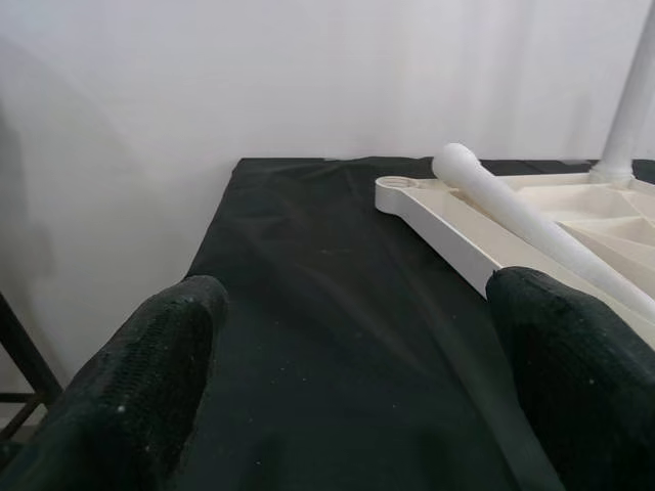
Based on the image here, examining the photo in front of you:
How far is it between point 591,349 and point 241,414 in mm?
202

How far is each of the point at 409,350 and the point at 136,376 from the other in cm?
24.1

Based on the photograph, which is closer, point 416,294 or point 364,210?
point 416,294

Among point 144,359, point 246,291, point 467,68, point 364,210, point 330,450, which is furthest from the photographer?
point 467,68

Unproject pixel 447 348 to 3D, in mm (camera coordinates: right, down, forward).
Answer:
(79, 69, 286)

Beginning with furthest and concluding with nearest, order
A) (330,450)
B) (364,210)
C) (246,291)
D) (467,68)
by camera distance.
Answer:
(467,68), (364,210), (246,291), (330,450)

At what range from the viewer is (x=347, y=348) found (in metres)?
0.283

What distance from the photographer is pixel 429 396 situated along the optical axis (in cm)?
24.8

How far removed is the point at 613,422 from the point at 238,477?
0.182 m

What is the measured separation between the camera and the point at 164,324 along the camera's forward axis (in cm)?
7.3

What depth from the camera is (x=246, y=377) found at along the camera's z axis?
0.835 feet

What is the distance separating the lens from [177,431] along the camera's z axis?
0.072m

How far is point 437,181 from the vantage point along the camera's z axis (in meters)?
0.480

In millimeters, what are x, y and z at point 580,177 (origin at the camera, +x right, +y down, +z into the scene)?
(321, -92, 539)

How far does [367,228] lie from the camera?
18.64 inches

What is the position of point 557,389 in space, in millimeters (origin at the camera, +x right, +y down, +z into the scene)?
(39, 25, 73)

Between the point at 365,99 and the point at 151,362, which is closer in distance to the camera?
the point at 151,362

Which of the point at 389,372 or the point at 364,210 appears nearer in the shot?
the point at 389,372

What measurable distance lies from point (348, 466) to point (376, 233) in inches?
11.32

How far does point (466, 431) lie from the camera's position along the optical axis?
0.742 ft

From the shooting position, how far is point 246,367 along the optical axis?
10.34 inches

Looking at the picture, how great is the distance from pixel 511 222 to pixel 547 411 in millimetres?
325

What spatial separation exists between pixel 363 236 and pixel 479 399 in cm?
23.6
